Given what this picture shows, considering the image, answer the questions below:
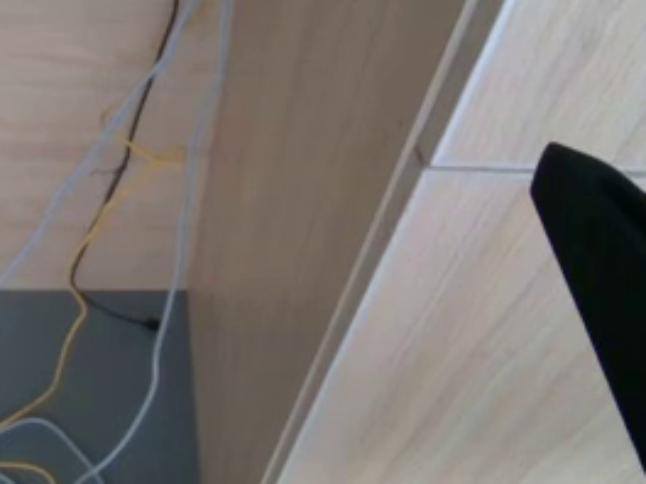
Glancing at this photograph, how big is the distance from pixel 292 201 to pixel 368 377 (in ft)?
0.494

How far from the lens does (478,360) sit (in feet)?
1.882

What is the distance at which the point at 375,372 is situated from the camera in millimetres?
568

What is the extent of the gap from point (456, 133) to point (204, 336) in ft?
2.405

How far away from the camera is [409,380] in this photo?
584mm

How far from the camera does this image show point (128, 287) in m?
1.245

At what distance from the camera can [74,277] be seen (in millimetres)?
1214

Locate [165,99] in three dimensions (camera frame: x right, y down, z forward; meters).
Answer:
(-0.187, -0.169, 0.969)

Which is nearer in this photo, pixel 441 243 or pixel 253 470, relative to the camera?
pixel 441 243

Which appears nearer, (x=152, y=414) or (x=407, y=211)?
(x=407, y=211)

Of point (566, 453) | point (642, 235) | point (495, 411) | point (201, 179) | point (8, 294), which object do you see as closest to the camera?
point (642, 235)

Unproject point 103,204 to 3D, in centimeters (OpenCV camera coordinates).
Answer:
(-29.7, -4.9, 110.1)

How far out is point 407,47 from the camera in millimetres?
426

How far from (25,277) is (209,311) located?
1.112 ft

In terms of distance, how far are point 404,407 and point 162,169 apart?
1.836ft

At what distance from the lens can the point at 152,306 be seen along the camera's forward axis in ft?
4.083

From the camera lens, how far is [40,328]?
1.189 meters

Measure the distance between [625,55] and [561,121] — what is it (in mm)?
40

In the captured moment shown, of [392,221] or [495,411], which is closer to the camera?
[392,221]

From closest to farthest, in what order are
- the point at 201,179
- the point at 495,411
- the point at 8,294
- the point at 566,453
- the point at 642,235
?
the point at 642,235
the point at 495,411
the point at 566,453
the point at 201,179
the point at 8,294

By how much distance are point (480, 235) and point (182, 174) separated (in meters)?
0.672

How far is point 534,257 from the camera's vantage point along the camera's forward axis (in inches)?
19.18

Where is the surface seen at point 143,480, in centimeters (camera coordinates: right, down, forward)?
(-24.0, 32.2, 109.9)
